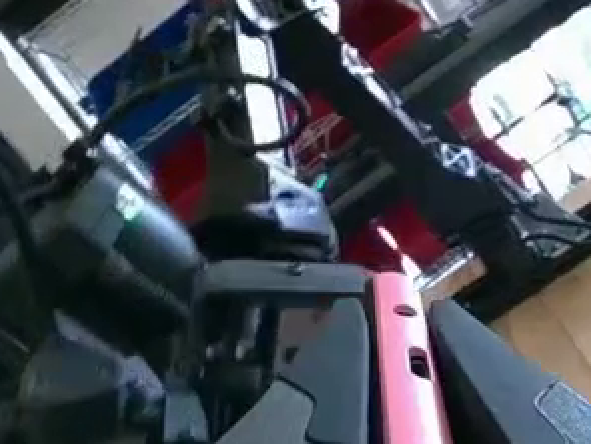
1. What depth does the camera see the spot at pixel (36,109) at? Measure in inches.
about 123.1 inches
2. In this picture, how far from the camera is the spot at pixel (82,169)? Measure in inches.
about 9.9 inches
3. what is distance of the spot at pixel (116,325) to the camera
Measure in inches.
about 9.8 inches
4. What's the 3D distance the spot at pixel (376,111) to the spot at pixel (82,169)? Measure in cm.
about 35.1 centimetres
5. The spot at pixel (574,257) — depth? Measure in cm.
about 67.1 centimetres
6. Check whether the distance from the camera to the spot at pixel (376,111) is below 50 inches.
yes
